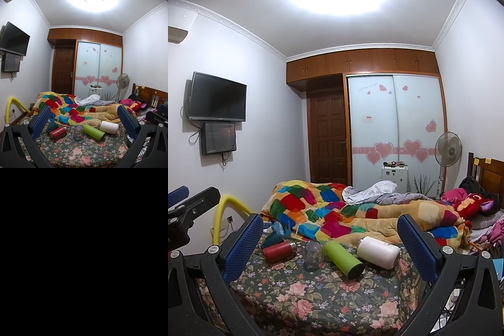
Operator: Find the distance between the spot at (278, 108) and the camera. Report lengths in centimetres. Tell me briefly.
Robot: The spot at (278, 108) sits about 228 cm away.
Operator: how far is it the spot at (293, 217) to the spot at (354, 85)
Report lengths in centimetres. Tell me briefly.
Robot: Somewhere around 213 cm.
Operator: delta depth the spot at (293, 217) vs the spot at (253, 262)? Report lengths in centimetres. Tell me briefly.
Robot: 46 cm behind.
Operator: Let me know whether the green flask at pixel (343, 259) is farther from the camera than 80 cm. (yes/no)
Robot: No.
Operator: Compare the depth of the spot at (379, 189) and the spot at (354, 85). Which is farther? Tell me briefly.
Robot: The spot at (354, 85) lies farther out.
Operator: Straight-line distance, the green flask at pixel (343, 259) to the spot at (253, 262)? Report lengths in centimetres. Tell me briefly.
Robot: My estimate is 35 cm.
